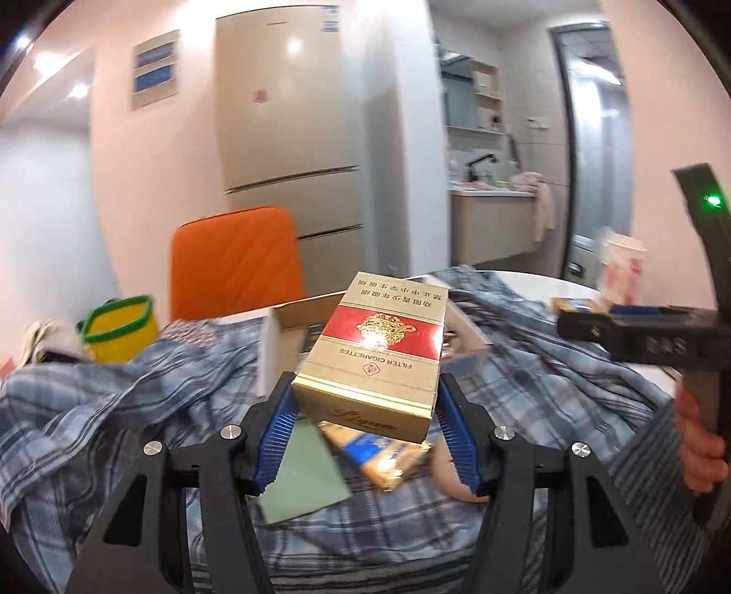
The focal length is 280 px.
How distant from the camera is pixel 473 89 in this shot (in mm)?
1422

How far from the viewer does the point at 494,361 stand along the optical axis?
306 mm

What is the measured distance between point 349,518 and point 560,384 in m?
0.250

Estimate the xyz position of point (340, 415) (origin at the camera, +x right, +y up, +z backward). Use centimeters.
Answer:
(-0.9, -4.3, -10.4)

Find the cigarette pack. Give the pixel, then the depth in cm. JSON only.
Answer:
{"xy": [375, 352], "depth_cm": 11.6}

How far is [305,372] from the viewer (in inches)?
4.21

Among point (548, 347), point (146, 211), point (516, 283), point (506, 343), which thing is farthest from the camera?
point (146, 211)

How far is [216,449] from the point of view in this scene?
0.064 meters

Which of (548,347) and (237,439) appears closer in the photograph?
(237,439)

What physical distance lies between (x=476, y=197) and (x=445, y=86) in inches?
34.96

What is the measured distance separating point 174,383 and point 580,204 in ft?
8.490

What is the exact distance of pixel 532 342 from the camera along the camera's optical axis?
0.307 m

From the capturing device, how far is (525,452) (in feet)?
0.202

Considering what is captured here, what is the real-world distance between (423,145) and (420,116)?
0.148 metres

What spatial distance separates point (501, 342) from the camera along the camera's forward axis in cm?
33.1

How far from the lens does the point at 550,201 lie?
4.705ft

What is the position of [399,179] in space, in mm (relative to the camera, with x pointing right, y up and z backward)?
(167, 599, -1244)

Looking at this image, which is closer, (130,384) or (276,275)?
(130,384)
